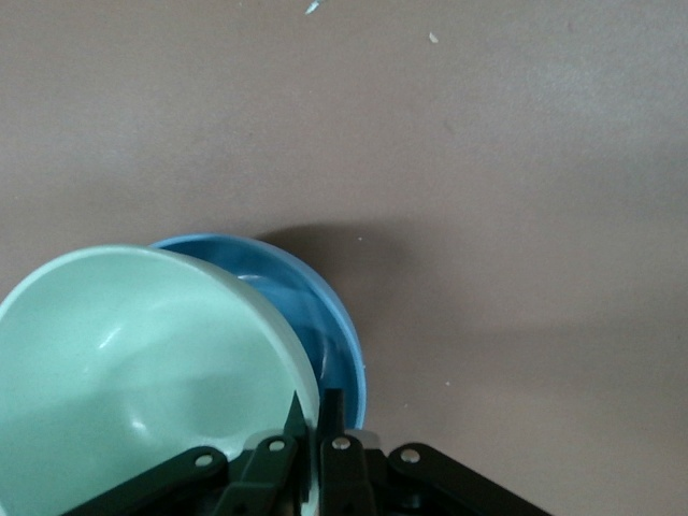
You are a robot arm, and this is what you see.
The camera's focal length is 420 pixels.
The blue bowl near <313, 312> appears at a camera distance of 201 mm.
The distance between the lens and the green bowl near <141, 367> is 174 mm.
Seen from the camera, the spot at <131, 434> lies at a depth of 174 mm.
The distance from the camera to the spot at <596, 469> comes out to 213 mm.
As the crow flies, the green bowl near <141, 367> to the spot at <131, 434> is 29 mm.
The distance of the blue bowl near <313, 312> from the spot at <596, 469> is about 167 mm.
Comparing how far the spot at <28, 484> and the spot at <342, 119> are from the camera, the farther is the spot at <342, 119>.
